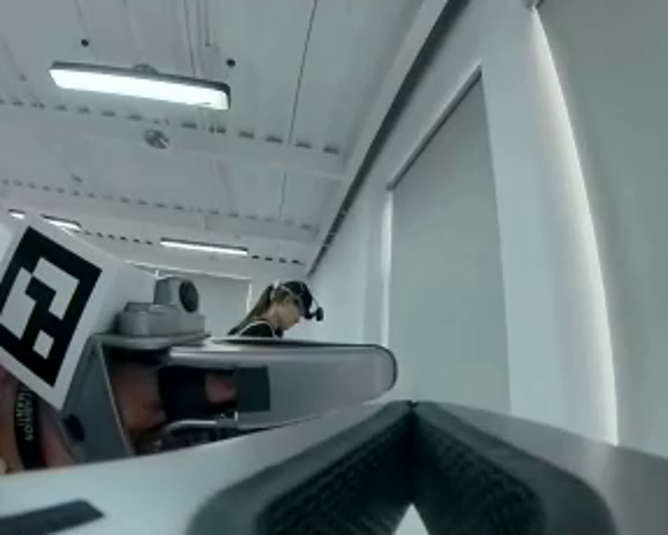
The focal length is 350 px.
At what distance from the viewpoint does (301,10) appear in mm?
1531

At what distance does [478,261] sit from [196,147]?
2266mm

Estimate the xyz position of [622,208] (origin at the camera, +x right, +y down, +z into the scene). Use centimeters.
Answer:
(68.7, -13.0, 65.4)

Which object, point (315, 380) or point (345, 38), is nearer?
point (315, 380)

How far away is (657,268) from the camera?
1.821 feet

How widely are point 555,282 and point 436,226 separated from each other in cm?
104.3

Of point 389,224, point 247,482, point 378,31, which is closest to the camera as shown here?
point 247,482

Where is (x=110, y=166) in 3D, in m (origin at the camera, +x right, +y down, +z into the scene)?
(-2.256, -0.930, 3.283)

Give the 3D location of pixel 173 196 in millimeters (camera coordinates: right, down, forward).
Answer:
(-1805, -746, 3856)

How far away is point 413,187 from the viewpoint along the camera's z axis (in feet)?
6.965

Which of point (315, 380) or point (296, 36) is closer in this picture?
point (315, 380)

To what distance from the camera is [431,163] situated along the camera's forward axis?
1855 millimetres

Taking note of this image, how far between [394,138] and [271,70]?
880 millimetres

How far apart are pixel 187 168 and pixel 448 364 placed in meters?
2.899

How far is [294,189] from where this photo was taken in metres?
3.462

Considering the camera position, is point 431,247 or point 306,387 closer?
point 306,387

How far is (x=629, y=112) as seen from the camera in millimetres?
614

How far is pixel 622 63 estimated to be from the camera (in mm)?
618

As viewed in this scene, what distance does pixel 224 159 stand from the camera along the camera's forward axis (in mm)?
2647

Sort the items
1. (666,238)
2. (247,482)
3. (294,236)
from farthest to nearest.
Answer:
1. (294,236)
2. (666,238)
3. (247,482)

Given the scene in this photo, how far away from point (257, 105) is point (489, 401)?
2229mm

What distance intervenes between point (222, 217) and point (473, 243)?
348.4 cm

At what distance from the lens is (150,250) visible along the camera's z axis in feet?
18.196
